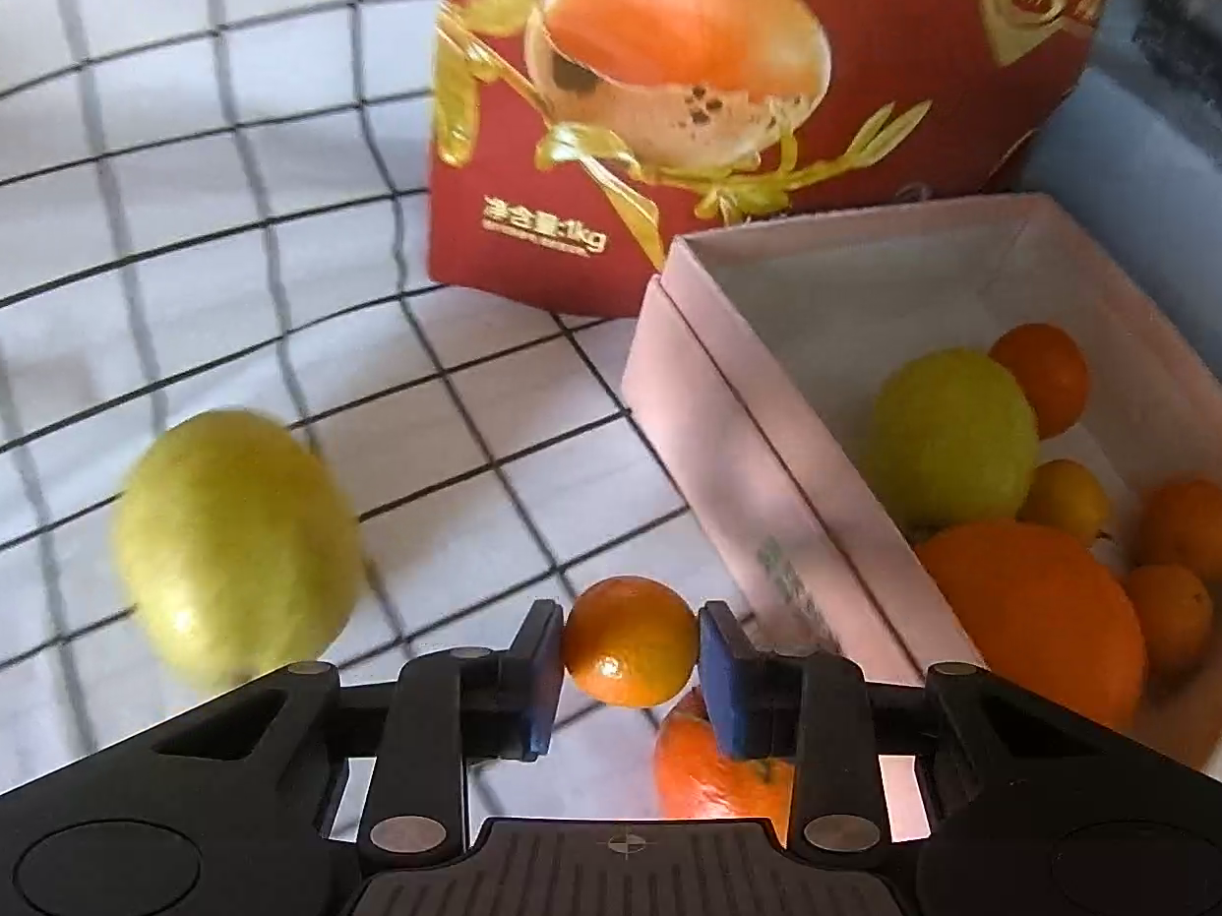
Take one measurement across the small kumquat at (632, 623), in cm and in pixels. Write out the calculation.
Real size ≈ 2.5 cm
Endpoints: (624, 708), (637, 577)
Apparent size = √((637 - 624)² + (708 - 577)²) = 132 px
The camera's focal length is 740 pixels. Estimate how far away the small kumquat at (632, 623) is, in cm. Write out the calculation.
Distance = focal length · real size / apparent size = 740 · 2.5 / 132 = 14.0 cm
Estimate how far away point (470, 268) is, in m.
0.248
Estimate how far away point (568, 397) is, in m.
0.237
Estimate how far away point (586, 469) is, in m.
0.222
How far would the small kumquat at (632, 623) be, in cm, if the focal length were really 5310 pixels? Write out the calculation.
Distance = focal length · real size / apparent size = 5310 · 2.5 / 132 = 100.6 cm
